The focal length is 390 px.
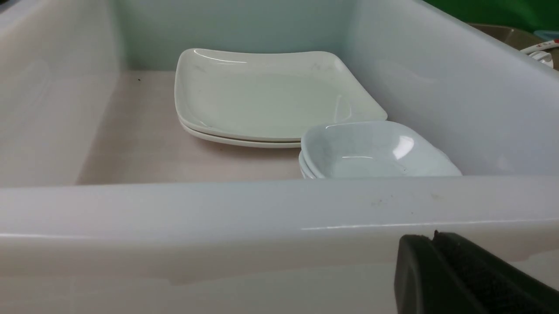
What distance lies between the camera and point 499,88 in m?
0.322

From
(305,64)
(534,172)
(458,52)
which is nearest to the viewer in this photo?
(534,172)

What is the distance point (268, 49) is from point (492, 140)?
354 mm

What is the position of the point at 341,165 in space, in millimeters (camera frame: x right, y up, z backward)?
(57, -3, -372)

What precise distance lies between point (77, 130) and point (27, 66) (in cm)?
10.0

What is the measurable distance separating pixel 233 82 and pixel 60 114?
9.51 inches

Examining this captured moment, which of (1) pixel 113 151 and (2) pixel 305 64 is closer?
(1) pixel 113 151

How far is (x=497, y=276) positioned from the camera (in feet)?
0.307

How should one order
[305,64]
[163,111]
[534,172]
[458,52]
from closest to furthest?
1. [534,172]
2. [458,52]
3. [163,111]
4. [305,64]

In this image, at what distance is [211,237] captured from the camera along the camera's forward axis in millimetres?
133

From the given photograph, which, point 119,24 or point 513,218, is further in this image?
point 119,24

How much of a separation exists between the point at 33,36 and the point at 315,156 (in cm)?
23.4

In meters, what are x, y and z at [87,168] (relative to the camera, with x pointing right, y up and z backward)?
(-0.181, -0.006, -0.371)

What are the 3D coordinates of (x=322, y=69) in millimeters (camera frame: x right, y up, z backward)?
(59, 136, -576)

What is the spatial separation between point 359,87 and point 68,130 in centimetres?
34.7

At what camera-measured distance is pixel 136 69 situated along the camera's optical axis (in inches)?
22.04

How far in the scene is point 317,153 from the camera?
14.04 inches

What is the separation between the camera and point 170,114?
46.8 cm

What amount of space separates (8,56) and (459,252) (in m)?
0.280

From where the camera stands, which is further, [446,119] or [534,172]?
[446,119]

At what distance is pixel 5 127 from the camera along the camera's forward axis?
24.7 cm

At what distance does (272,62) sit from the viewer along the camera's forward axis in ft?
1.895

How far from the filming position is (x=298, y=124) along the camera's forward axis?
0.456 meters
